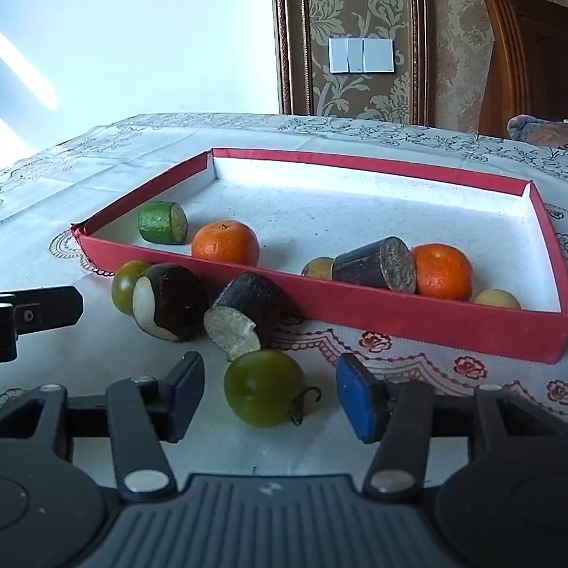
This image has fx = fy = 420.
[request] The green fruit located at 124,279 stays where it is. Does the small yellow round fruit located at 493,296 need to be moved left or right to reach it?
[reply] left
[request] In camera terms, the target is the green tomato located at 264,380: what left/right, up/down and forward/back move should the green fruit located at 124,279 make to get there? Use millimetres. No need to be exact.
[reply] 83 right / 37 down / 70 back
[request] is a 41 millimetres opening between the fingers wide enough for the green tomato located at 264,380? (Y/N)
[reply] Y
